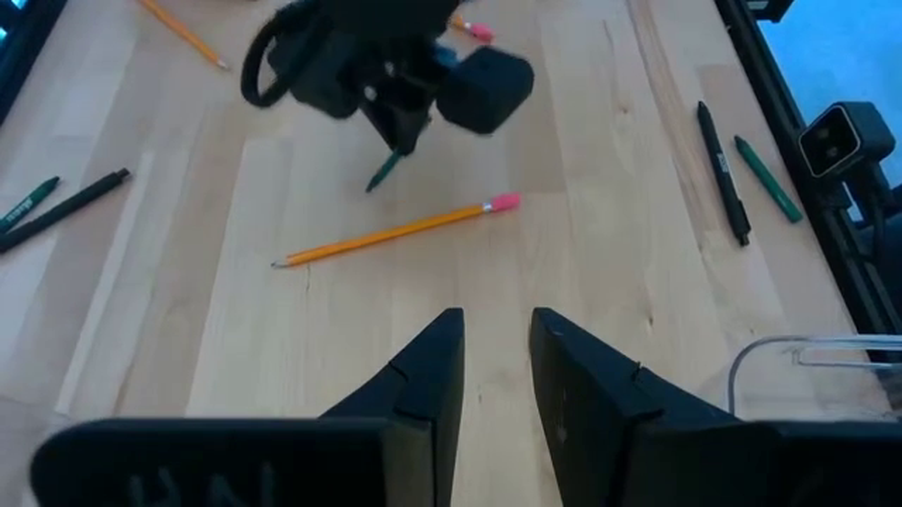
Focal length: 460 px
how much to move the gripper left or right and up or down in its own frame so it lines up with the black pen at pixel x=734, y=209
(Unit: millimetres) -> Right 211 millimeters; down 31 millimeters
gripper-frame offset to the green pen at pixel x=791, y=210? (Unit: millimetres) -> Right 256 millimeters; down 31 millimeters; forward 255 millimeters
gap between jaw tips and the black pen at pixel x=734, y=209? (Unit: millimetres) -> 334 millimeters
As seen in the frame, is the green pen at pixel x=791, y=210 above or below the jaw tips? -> Above
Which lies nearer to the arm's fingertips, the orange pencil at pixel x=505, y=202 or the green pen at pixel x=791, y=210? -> The orange pencil
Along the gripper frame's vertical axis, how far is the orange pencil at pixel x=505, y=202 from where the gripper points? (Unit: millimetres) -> Down 28 millimeters
